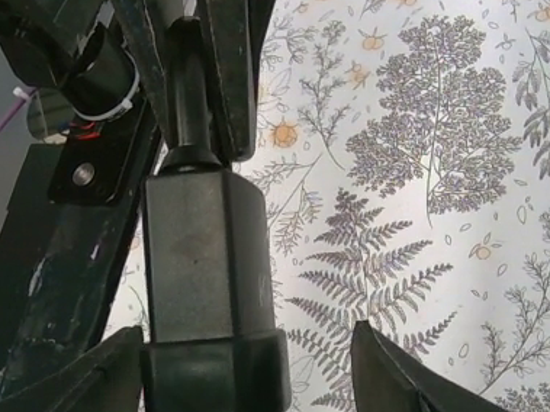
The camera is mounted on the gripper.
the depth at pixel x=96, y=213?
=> The camera sees pixel x=96, y=213 at a depth of 44.4 cm.
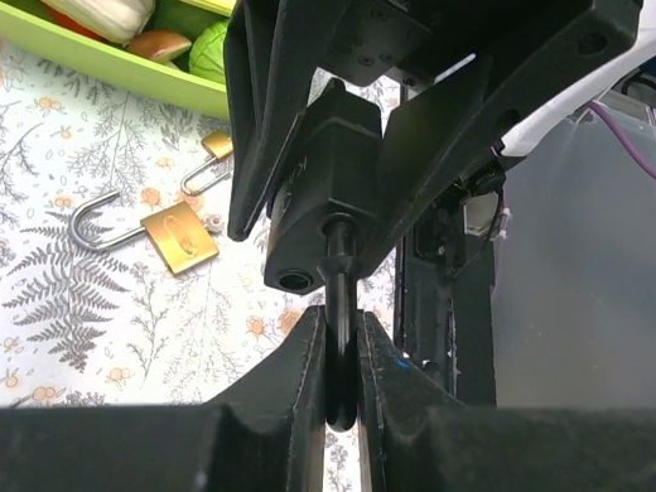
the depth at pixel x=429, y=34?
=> The camera sees pixel x=429, y=34 at a depth of 17.1 cm.
